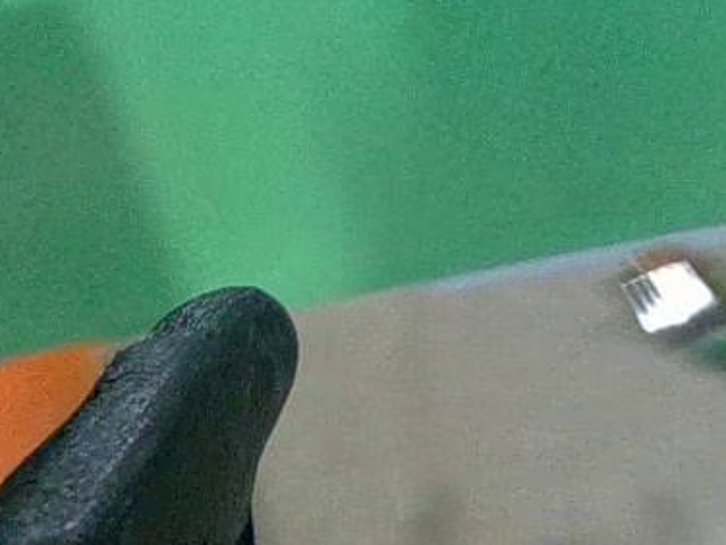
Of the two, the surface at (385, 281) and the surface at (539, 343), which one is farther back? the surface at (385, 281)
Of the two, the surface at (116, 458) and the surface at (634, 57), which one is farther back? the surface at (634, 57)
Of the two, the surface at (458, 219) and the surface at (234, 431), which one is farther back? the surface at (458, 219)
How far is the surface at (458, 219) away from the surface at (234, 431)? 35.9 centimetres
